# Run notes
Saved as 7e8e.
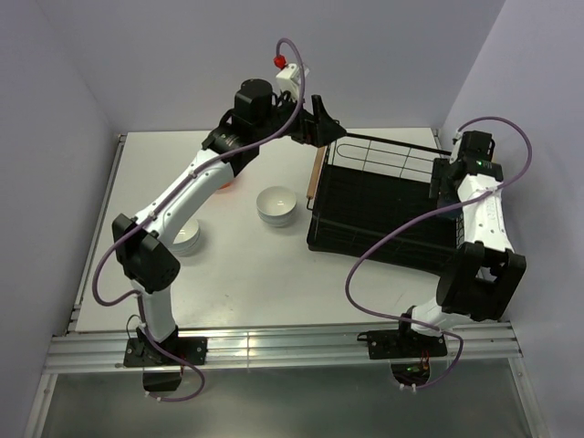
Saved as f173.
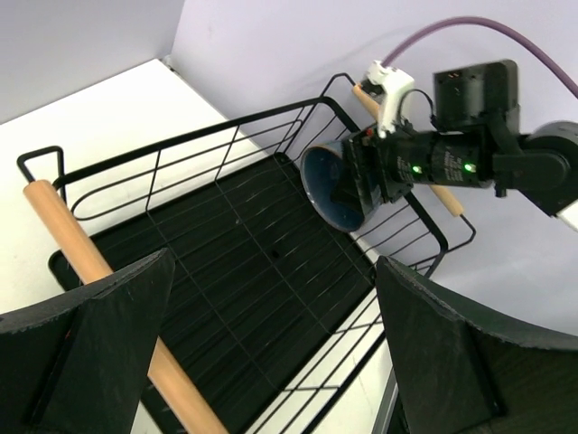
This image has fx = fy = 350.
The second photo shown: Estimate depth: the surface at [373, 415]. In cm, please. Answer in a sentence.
It's roughly 55.0 centimeters from the lens.
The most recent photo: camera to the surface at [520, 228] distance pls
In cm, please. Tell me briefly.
59.6 centimeters, roughly.
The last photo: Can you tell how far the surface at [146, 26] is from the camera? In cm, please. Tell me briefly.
Maybe 58.9 centimeters.
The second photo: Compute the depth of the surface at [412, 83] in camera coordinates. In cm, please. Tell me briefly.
Depth: 39.4 centimeters.
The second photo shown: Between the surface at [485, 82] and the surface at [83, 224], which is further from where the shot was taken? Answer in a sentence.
The surface at [83, 224] is the farther one.
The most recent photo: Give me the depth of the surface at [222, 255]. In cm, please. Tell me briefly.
Roughly 51.1 centimeters from the viewpoint.
